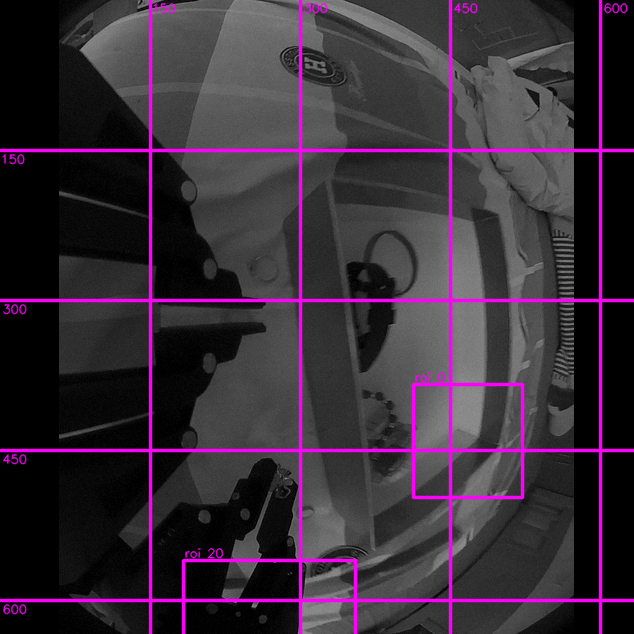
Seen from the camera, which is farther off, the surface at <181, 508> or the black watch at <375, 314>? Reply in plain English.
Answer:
The black watch at <375, 314>, it's more distant.
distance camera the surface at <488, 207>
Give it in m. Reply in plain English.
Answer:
Around 0.303 meters.
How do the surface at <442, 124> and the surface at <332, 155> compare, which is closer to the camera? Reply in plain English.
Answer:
The surface at <332, 155>, it seems.
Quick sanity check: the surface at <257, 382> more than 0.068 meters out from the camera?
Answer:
Yes
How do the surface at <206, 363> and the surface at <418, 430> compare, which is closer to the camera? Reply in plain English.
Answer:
The surface at <206, 363> is nearer the lens.
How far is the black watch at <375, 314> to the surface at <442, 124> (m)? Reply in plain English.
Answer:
About 0.337 meters apart.
